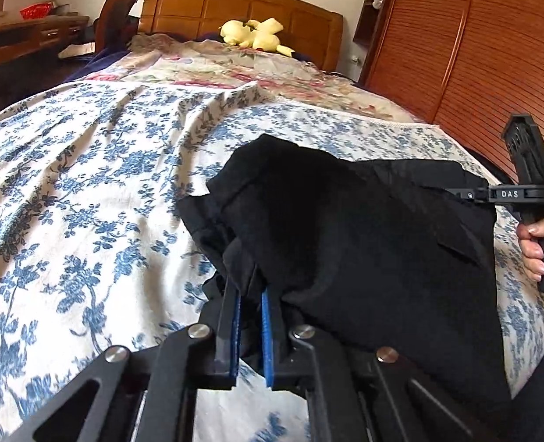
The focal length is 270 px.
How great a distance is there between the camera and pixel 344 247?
0.396 feet

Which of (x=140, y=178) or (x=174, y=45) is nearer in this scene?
(x=140, y=178)

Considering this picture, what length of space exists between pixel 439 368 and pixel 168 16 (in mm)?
2010

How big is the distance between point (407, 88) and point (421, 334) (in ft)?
5.249

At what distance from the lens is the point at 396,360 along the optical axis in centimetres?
6.6

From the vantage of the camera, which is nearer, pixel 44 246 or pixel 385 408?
pixel 385 408

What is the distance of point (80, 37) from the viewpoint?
107.5cm

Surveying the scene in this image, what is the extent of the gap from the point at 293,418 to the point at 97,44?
1.360m

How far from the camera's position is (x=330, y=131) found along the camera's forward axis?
61.8cm

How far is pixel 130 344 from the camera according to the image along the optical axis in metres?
0.129

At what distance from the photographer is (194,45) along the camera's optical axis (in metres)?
1.231

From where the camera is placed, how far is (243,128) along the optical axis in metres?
0.493

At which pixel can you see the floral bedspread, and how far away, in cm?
(57, 202), 21.2 cm

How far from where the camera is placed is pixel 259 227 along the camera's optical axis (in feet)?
0.360

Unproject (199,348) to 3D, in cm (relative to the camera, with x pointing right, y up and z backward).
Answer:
(-2.1, -3.8, -7.0)

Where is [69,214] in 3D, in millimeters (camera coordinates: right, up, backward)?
(-195, 4, -206)

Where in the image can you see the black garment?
(350, 241)

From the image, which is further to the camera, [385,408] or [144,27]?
[144,27]

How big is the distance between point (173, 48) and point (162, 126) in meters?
1.137
